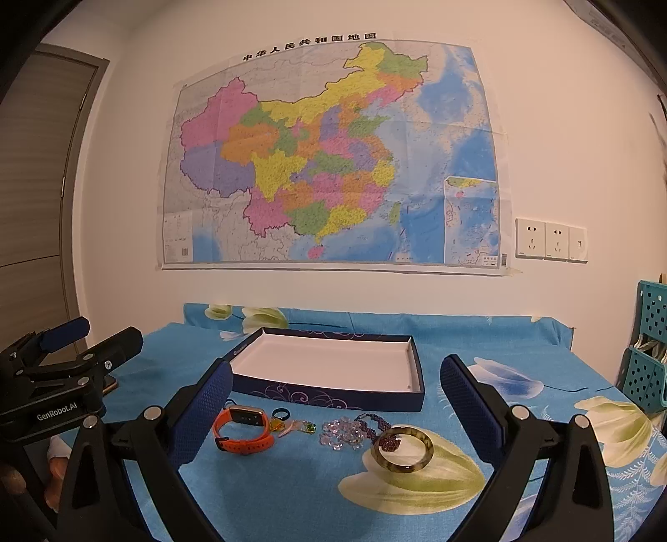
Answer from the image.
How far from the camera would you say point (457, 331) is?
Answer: Point (457, 331) sits about 500 mm away.
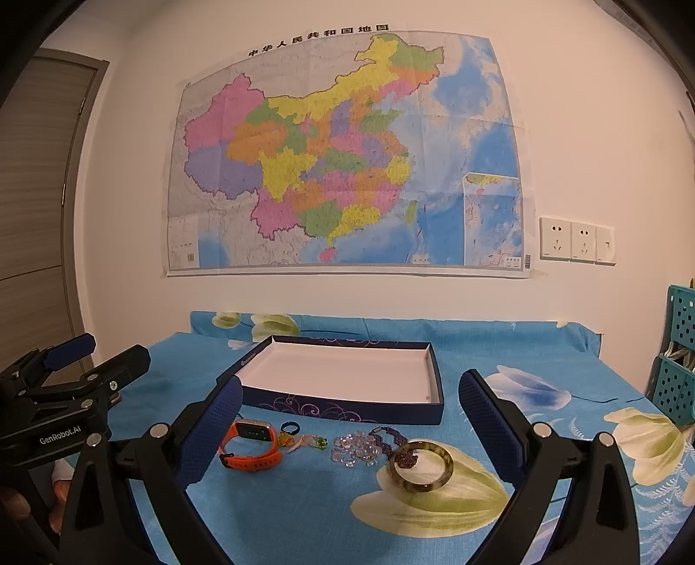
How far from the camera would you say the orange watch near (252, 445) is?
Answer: The orange watch near (252, 445) sits about 248 mm away.
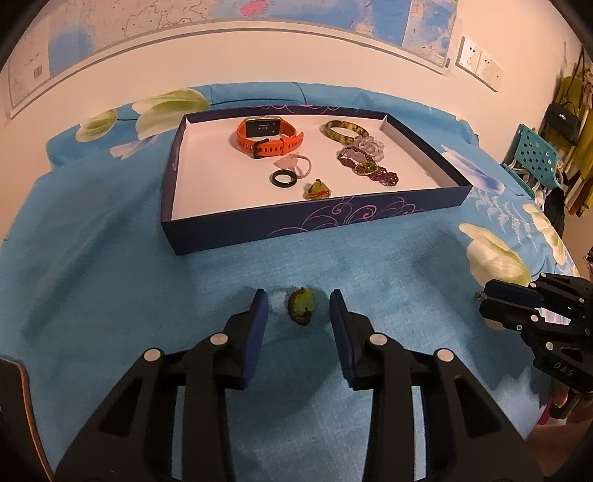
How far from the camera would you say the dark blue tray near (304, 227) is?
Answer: The dark blue tray near (304, 227) sits about 161 mm away.
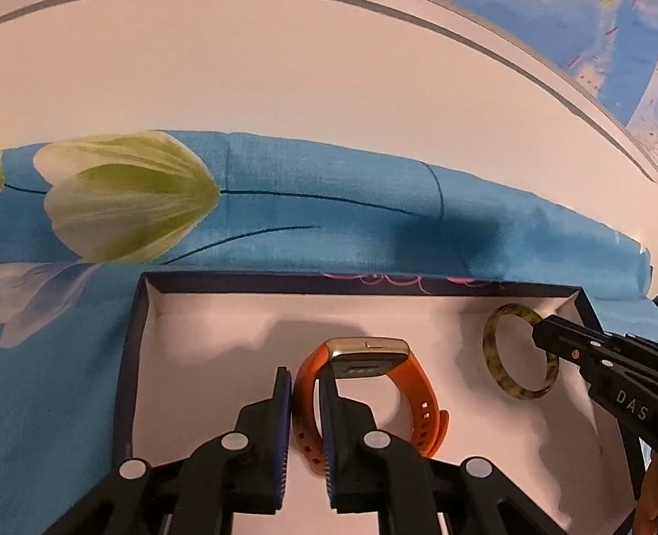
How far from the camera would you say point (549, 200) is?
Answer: Point (549, 200) sits about 268 mm away.
